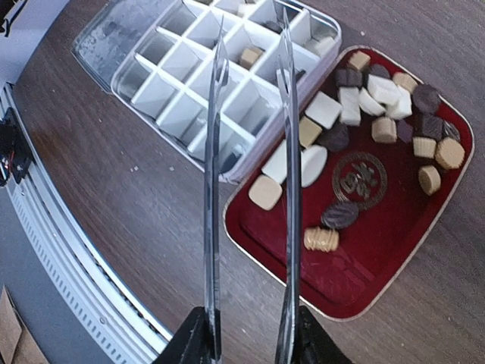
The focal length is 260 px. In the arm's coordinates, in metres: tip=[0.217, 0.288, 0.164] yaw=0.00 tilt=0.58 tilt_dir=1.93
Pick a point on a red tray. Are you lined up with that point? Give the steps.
Red tray: at (344, 280)
Going straight down, the gripper lands at: (285, 255)
Gap right in the picture ≈ 0.057 m
Gap up in the picture ≈ -0.028 m
Picture right, in the arm's axes = (cos(yaw), sin(yaw)) = (cos(0.00), sin(0.00)) = (1.000, 0.000)
Picture up, in the arm's axes = (-sin(yaw), cos(yaw)) = (0.000, 1.000)
Move = gap right · picture right + gap up · picture up = 0.057 · (1.000, 0.000) + (-0.028) · (0.000, 1.000) = (0.057, -0.028) m
Target = tip + move = (0.217, 0.288) + (0.057, -0.028) = (0.274, 0.260) m
Length of the move = √(0.057² + (-0.028)²) = 0.064 m
Lined up (within 0.02 m)? 0.064 ≥ 0.02, so no
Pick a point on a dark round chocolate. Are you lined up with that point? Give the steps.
Dark round chocolate: at (427, 100)
Going straight down, the gripper lands at: (285, 255)
Gap right in the picture ≈ 0.146 m
Gap up in the picture ≈ 0.138 m
Picture right, in the arm's axes = (cos(yaw), sin(yaw)) = (cos(0.00), sin(0.00)) = (1.000, 0.000)
Picture up, in the arm's axes = (-sin(yaw), cos(yaw)) = (0.000, 1.000)
Move = gap right · picture right + gap up · picture up = 0.146 · (1.000, 0.000) + 0.138 · (0.000, 1.000) = (0.146, 0.138) m
Target = tip + move = (0.217, 0.288) + (0.146, 0.138) = (0.363, 0.426) m
Length of the move = √(0.146² + 0.138²) = 0.201 m
Lined up (within 0.02 m)? 0.201 ≥ 0.02, so no
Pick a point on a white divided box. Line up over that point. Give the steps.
White divided box: at (162, 80)
Going straight down, the gripper lands at: (285, 255)
Gap right in the picture ≈ -0.116 m
Gap up in the picture ≈ 0.179 m
Picture right, in the arm's axes = (cos(yaw), sin(yaw)) = (cos(0.00), sin(0.00)) = (1.000, 0.000)
Picture up, in the arm's axes = (-sin(yaw), cos(yaw)) = (0.000, 1.000)
Move = gap right · picture right + gap up · picture up = -0.116 · (1.000, 0.000) + 0.179 · (0.000, 1.000) = (-0.116, 0.179) m
Target = tip + move = (0.217, 0.288) + (-0.116, 0.179) = (0.101, 0.467) m
Length of the move = √((-0.116)² + 0.179²) = 0.213 m
Lined up already (within 0.02 m)? 0.213 ≥ 0.02, so no
